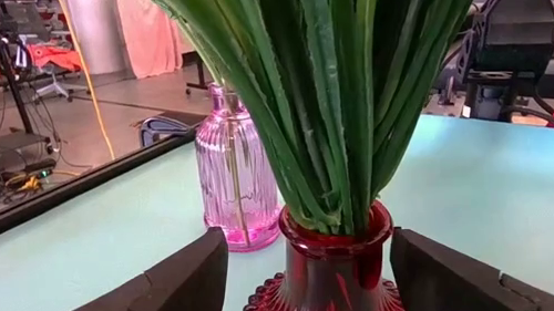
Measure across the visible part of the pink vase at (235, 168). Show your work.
Real size ~ 12.0 cm
Endpoints: (227, 93), (245, 251)
Apparent size = sqrt((245 - 227)**2 + (251 - 93)**2) = 159 px
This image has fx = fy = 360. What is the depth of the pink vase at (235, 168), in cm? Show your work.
Depth = focal length * real size / apparent size = 360 * 12.0 / 159 = 27.2 cm
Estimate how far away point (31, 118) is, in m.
3.311
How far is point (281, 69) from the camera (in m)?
0.069
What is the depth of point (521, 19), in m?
0.371
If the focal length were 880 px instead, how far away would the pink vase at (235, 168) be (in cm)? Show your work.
Depth = focal length * real size / apparent size = 880 * 12.0 / 159 = 66.4 cm
